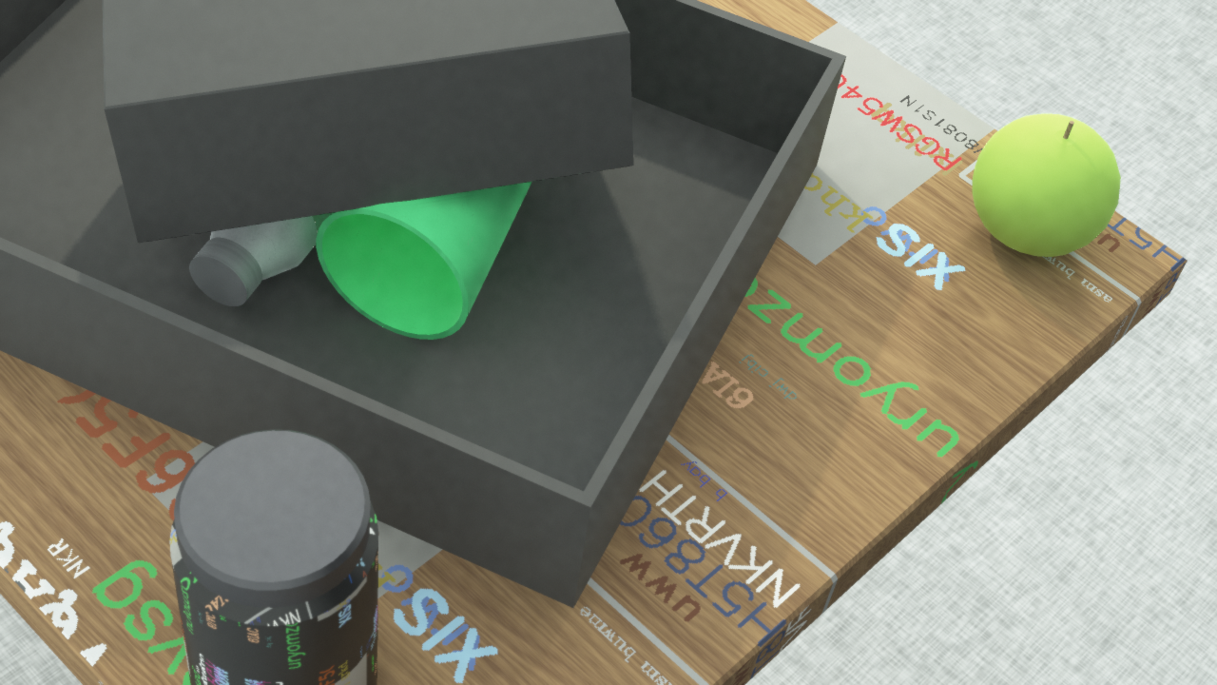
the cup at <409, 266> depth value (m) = 0.846
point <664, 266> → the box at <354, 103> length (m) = 0.196
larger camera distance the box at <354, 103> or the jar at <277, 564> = box
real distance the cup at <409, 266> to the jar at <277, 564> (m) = 0.270
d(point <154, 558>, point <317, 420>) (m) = 0.091
